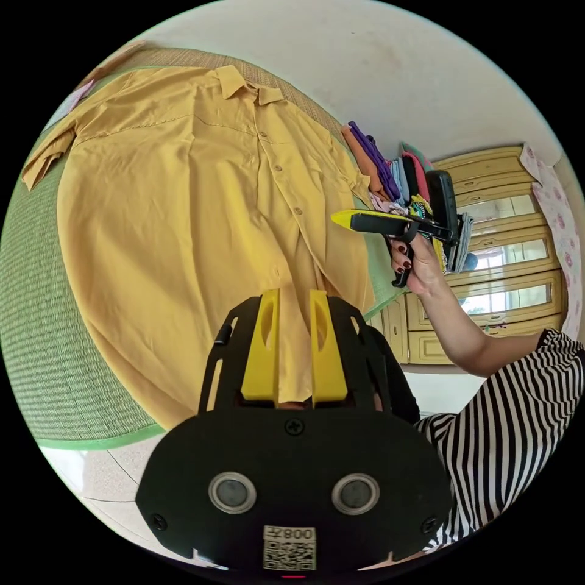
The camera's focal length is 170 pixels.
Range to point <358, 242>? roughly 15.3 inches
depth from camera for point <195, 323> roughly 6.1 inches
What's the straight distance from point <195, 323> over to point <358, 242>? roughly 15.0 inches
distance from point <142, 345> to point <186, 276>? roughly 3.2 inches
I want the one farther from the camera, point <142, 345> or point <223, 383>. point <142, 345>
camera to point <202, 238> distance pls roughly 6.7 inches
Is point <186, 276> less than 12 inches away from where the picture was taken? (yes/no) yes
For this image, determine the depth of point <173, 265>. roughly 5.8 inches
